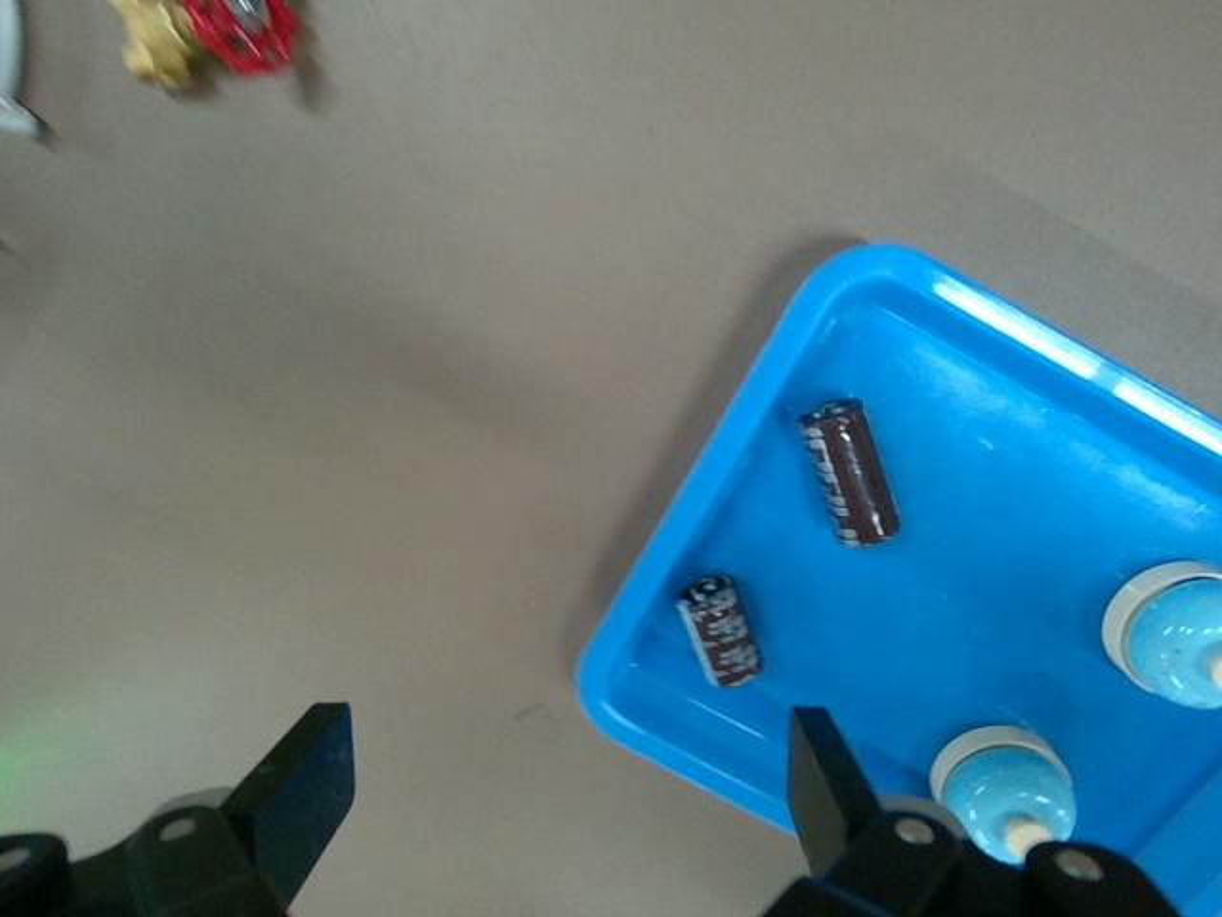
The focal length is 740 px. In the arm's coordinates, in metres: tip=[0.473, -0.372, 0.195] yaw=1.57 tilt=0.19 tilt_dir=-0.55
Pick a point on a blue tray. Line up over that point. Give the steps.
Blue tray: at (993, 316)
Going straight down, the gripper lands at: (637, 489)
Gap right in the picture: about 0.145 m
Gap up in the picture: about 0.082 m
Picture right, in the arm's axes = (cos(yaw), sin(yaw)) = (cos(1.57), sin(1.57)) = (0.001, 1.000)
Picture up, in the arm's axes = (-sin(yaw), cos(yaw)) = (-1.000, 0.001)
Move = gap right * picture right + gap up * picture up = 0.145 * (0.001, 1.000) + 0.082 * (-1.000, 0.001) = (-0.082, 0.145) m
New position = tip + move = (0.473, -0.372) + (-0.082, 0.145) = (0.391, -0.227) m
Distance to move = sqrt((-0.082)^2 + 0.145^2) = 0.167 m
Lined up to begin with (within 0.02 m)? 0.167 >= 0.02, so no
